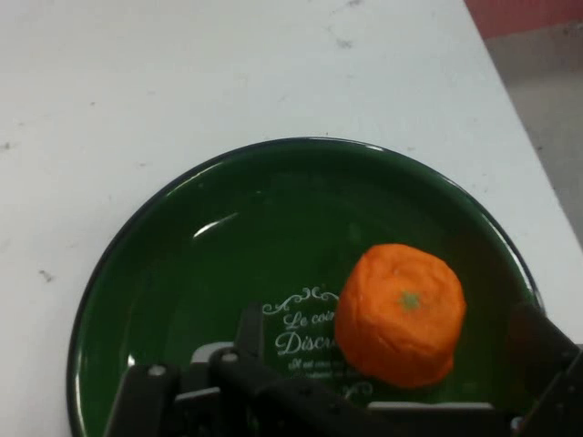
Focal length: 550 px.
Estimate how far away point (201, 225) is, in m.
0.31
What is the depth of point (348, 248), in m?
0.31
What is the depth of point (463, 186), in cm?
32.5
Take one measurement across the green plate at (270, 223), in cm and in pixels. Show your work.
Physical size: about 21.5 cm
Opposite edges: (83, 294), (525, 267)
Apparent size = sqrt((525 - 83)^2 + (294 - 267)^2) = 443 px
